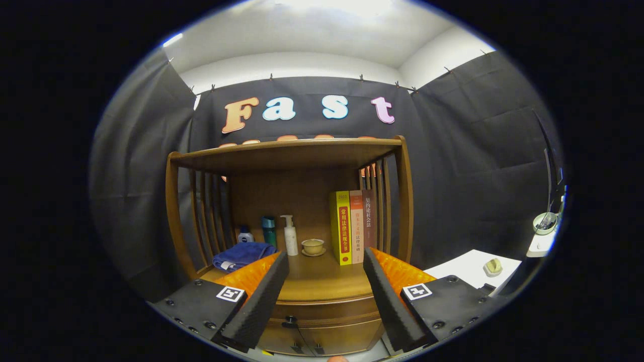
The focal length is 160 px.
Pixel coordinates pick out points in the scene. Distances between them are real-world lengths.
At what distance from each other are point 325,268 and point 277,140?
3.233 feet

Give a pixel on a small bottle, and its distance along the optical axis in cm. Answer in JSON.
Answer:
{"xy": [245, 235], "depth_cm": 56.5}

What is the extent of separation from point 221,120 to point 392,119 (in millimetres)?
1493

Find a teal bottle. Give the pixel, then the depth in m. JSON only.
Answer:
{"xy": [268, 230], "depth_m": 0.587}

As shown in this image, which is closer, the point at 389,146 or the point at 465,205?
the point at 389,146

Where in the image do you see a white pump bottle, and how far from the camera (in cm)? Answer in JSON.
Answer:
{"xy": [291, 236], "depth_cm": 60.3}

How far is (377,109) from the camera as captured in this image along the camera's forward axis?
1.32m

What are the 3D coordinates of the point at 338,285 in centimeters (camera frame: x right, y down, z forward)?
(3.1, 28.5, 34.7)

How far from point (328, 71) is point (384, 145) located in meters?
1.63

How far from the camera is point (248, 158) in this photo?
0.38 meters

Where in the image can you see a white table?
[473, 269]

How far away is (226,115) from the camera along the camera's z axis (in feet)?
3.30

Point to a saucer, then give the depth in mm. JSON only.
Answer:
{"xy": [313, 255], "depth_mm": 560}

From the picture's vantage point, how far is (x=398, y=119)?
1.36 m

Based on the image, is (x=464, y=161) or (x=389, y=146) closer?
(x=389, y=146)

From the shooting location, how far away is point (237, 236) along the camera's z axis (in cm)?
60.7

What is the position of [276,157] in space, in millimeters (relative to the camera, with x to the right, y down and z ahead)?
(-129, -91, 407)

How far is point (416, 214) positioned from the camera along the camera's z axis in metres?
1.22

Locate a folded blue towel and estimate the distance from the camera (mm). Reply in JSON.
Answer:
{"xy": [242, 254], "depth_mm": 411}

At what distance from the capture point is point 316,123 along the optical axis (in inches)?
45.73

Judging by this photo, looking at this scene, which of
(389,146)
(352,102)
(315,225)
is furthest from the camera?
(352,102)

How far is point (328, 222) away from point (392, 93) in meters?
1.68

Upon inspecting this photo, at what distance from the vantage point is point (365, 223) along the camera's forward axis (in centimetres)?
49.5
